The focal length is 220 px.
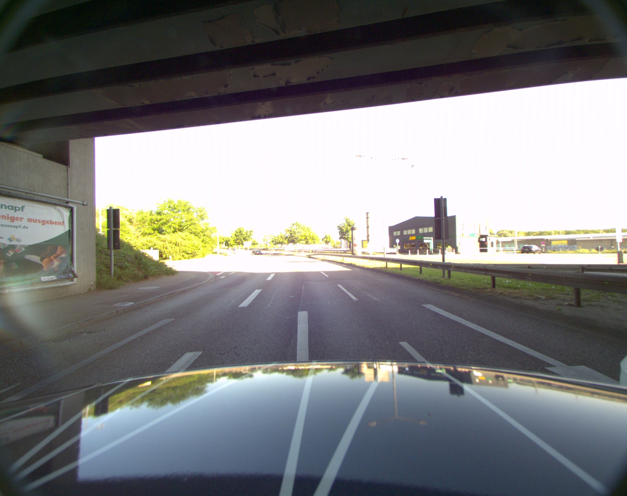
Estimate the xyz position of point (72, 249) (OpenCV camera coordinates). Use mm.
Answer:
(-8282, -46, 7528)

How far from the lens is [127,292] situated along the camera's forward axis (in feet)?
29.4

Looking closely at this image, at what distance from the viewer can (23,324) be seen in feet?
17.0

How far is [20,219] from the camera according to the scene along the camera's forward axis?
6.25 m

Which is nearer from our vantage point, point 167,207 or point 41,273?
point 41,273

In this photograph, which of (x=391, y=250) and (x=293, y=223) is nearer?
(x=391, y=250)

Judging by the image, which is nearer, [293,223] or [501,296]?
[501,296]

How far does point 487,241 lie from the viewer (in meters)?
43.4

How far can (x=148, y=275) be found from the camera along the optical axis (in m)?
11.4

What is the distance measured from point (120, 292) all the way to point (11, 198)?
4.16 m

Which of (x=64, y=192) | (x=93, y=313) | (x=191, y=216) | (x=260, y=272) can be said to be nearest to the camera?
(x=93, y=313)

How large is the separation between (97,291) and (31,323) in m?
3.66

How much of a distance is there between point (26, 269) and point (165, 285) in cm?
463

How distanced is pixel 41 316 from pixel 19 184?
393 cm

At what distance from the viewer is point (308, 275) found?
14.7 metres

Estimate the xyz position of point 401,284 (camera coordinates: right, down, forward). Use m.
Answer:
(3.78, 1.49, 9.58)

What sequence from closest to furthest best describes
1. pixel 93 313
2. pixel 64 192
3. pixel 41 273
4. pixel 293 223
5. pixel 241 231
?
pixel 93 313, pixel 41 273, pixel 64 192, pixel 241 231, pixel 293 223

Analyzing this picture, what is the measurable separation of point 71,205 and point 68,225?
0.91m

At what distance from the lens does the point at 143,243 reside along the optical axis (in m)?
40.5

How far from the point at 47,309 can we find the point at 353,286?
10.0 metres

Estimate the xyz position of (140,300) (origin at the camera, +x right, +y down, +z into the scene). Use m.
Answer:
(-5.91, 1.71, 7.46)

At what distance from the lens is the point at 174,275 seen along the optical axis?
1442 centimetres

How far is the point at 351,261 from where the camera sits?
23722 mm
